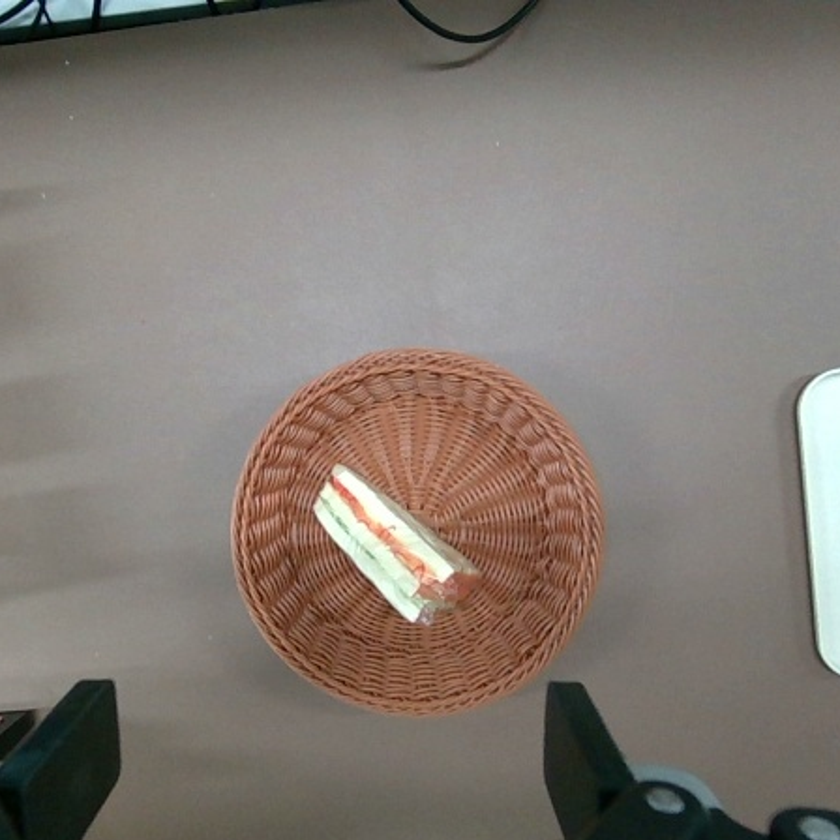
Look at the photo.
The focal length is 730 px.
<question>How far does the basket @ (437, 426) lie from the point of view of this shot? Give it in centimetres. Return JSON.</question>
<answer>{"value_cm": 60.5}</answer>
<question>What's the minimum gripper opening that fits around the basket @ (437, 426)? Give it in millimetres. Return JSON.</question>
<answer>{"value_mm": 290}</answer>
